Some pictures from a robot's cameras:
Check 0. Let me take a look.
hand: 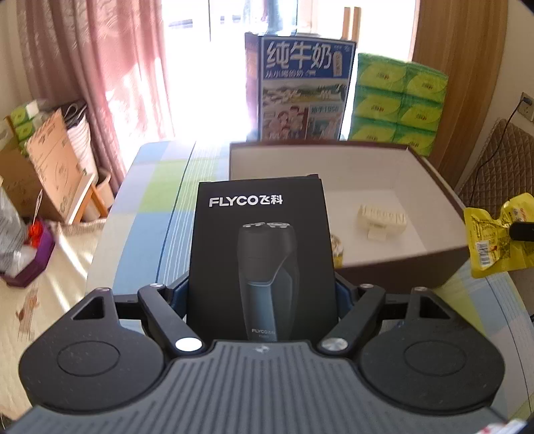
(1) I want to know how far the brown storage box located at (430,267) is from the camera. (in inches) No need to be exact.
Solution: 10 inches
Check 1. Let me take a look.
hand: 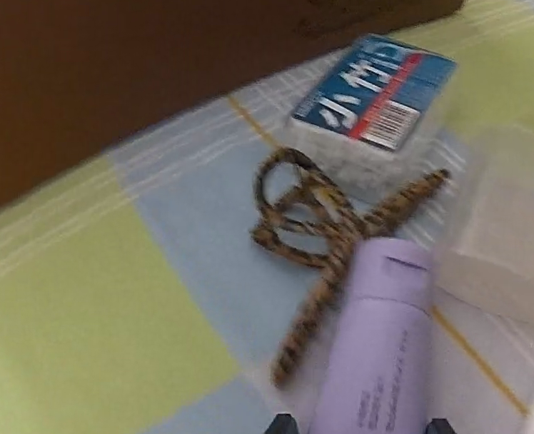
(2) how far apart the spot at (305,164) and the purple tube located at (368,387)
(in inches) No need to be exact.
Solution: 4 inches
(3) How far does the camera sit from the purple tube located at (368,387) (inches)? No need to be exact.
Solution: 5 inches
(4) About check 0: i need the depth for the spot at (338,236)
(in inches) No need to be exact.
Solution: 16 inches
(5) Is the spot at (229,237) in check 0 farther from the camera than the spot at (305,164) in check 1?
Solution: no
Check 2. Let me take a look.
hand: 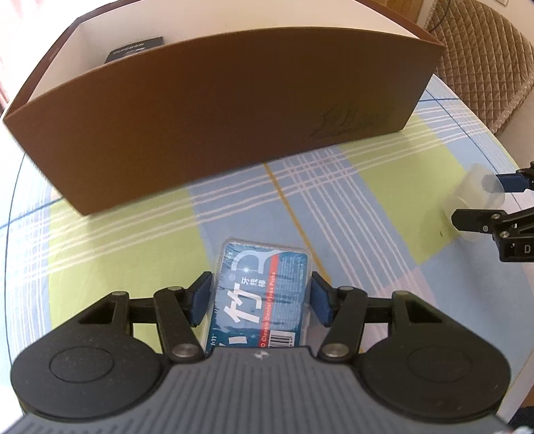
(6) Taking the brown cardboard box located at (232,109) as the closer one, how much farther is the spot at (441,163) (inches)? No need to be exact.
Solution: 3 inches
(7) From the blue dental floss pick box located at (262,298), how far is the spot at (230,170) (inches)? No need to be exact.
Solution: 5 inches
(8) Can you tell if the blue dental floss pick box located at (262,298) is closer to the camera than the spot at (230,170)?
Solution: yes
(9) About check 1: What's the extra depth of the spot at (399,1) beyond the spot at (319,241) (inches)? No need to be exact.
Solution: 3 inches
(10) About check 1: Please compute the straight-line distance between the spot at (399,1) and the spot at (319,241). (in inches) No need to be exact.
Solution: 6 inches
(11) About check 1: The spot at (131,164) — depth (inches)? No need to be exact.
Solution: 10 inches
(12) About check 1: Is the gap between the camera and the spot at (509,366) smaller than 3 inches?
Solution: no
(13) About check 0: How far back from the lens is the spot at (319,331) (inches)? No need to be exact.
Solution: 4 inches
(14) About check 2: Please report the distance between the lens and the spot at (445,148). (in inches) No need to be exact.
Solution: 10 inches
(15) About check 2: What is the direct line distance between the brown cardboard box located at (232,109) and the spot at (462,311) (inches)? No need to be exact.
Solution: 9 inches
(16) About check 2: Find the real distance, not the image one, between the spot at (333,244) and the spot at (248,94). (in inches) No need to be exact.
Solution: 5 inches
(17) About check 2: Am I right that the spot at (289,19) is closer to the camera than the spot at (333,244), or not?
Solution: no
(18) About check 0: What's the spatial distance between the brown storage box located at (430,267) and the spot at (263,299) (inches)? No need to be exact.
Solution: 11 inches
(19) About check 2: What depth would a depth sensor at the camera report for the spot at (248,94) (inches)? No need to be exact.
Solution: 6 inches
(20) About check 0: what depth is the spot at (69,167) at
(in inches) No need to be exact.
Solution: 37 inches
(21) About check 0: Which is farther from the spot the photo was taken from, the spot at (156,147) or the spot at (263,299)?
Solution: the spot at (156,147)
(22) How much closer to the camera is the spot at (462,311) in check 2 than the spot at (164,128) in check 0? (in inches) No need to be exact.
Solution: 47 inches
